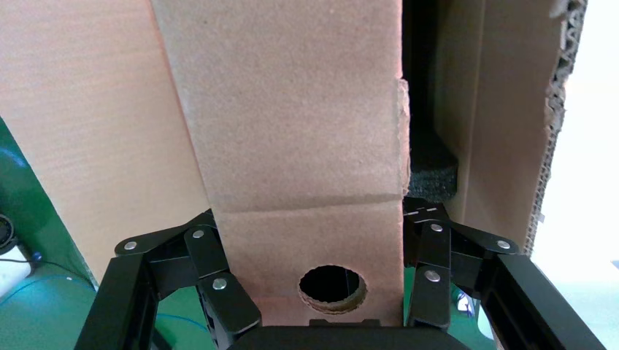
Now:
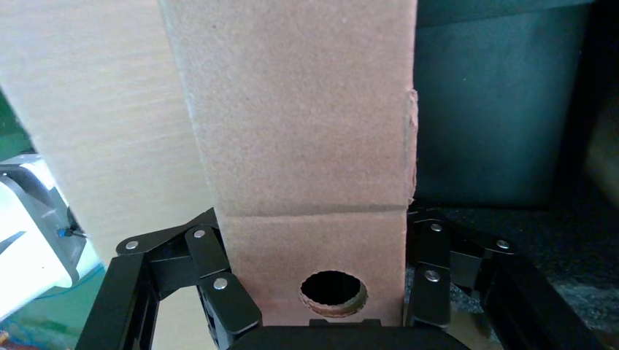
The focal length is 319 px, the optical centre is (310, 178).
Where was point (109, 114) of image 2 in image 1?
[51, 66]
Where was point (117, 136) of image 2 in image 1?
[59, 84]
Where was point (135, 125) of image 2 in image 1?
[74, 75]
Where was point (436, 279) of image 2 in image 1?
on the gripper
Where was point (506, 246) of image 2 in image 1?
on the gripper
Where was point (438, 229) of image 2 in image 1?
on the gripper
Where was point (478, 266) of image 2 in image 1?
on the gripper
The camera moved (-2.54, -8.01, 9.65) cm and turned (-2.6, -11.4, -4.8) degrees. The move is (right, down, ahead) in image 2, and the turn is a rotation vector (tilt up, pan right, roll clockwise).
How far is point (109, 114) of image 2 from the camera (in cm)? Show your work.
Match in image 1: (51, 66)
Lens distortion: small
With the camera's turn undone = (51, 66) rotated by (2.6, 11.4, 4.8) degrees = (149, 48)
Disparity in y = 48 − 114 = -66 px
Pixels from centre = 48 − 178 = -130 px
Depth = (focal length × move down − pixels from centre × move ahead) / disparity = (319 × (-8.01) − (-130) × 9.65) / (-66) = (-2555.19 − (-1254.5)) / (-66) = -1300.69 / (-66) = 19.7 cm
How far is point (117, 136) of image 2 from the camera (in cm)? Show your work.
Match in image 1: (59, 84)
Lens distortion: small
With the camera's turn undone = (59, 84) rotated by (2.6, 11.4, 4.8) degrees = (154, 64)
Disparity in y = 64 − 136 = -72 px
Pixels from centre = 64 − 178 = -114 px
Depth = (focal length × move down − pixels from centre × move ahead) / disparity = (319 × (-8.01) − (-114) × 9.65) / (-72) = (-2555.19 − (-1100.1)) / (-72) = -1455.09 / (-72) = 20.2 cm
